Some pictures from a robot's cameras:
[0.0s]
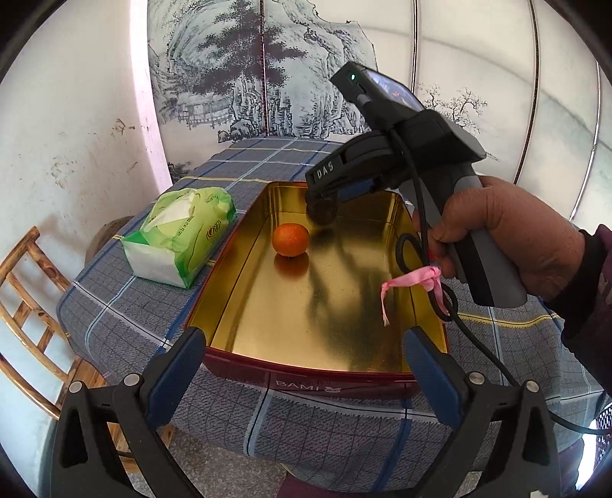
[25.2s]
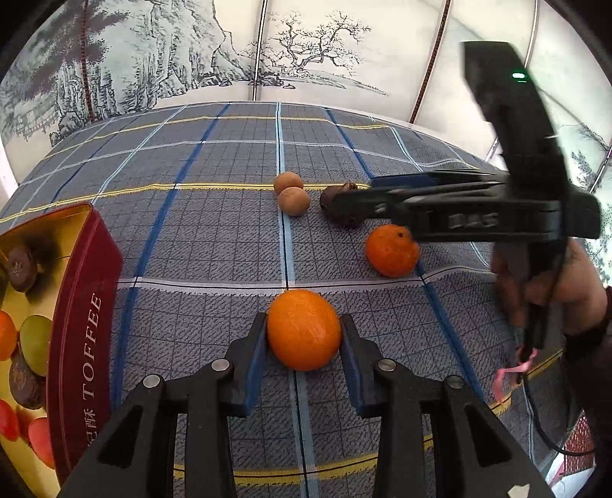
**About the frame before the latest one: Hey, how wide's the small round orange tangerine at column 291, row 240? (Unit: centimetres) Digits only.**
3.9

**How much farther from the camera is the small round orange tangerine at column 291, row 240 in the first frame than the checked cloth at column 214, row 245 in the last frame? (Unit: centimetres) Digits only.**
7.9

